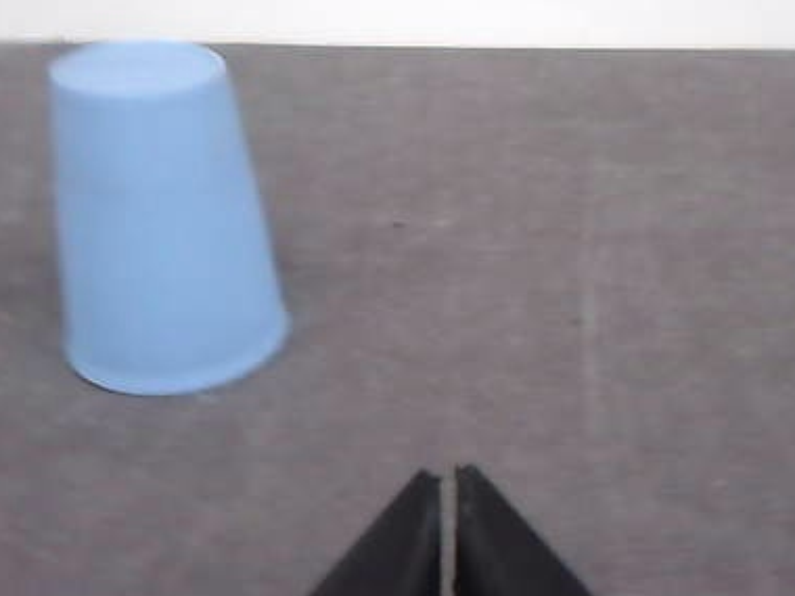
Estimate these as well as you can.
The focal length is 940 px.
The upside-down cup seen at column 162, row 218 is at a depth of 0.32 metres.
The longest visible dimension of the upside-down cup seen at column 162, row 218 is 0.12 metres.
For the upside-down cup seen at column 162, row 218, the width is 0.07 metres.
